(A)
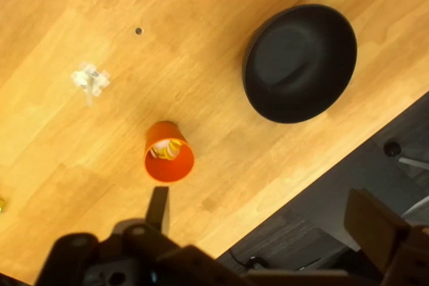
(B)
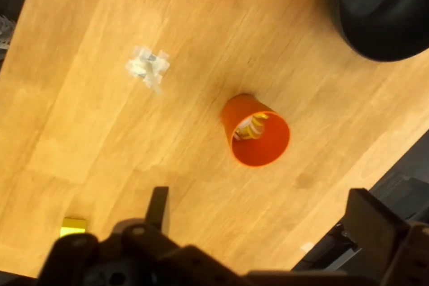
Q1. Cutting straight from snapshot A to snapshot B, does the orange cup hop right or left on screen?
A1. right

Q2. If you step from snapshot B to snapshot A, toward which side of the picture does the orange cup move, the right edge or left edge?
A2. left edge

